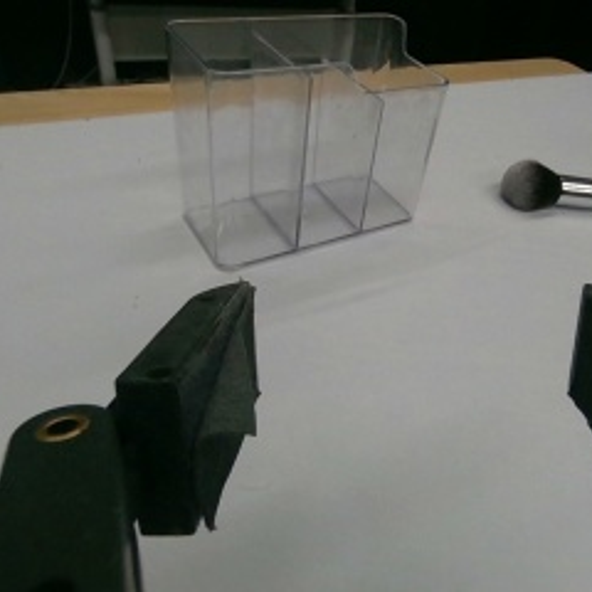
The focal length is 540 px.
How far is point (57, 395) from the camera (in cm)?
20.4
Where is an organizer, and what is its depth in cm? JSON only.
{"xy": [309, 104], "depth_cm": 23.3}
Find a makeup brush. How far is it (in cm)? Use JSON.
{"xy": [534, 188], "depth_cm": 35.1}
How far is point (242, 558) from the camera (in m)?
0.17
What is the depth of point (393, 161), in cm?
28.8
